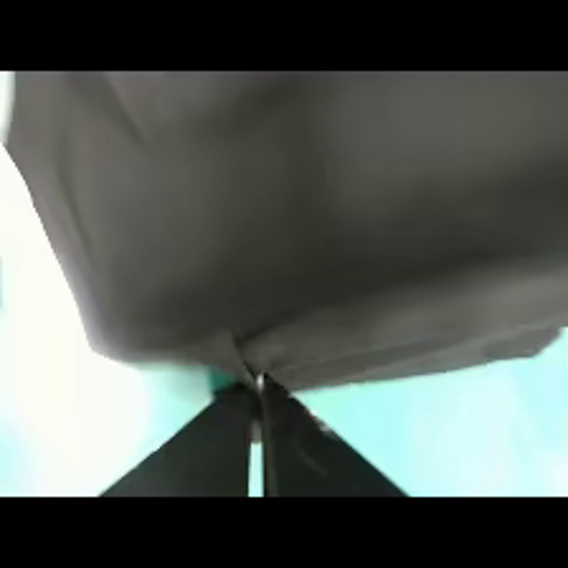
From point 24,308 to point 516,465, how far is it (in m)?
0.29

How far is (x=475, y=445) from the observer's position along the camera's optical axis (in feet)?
1.17

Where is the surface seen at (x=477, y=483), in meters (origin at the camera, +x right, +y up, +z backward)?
(0.126, -0.112, -0.361)

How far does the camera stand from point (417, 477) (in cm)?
35.5

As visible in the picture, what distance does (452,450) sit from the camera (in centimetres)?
35.6

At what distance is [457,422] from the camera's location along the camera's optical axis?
0.35m

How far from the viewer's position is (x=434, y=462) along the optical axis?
35.5cm

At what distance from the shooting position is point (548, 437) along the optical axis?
0.36m

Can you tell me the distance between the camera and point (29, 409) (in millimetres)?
309

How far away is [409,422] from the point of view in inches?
13.69

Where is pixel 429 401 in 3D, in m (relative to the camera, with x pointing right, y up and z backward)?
(0.094, -0.062, -0.347)

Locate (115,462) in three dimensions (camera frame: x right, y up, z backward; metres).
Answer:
(-0.079, -0.090, -0.323)

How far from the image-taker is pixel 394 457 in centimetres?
35.0
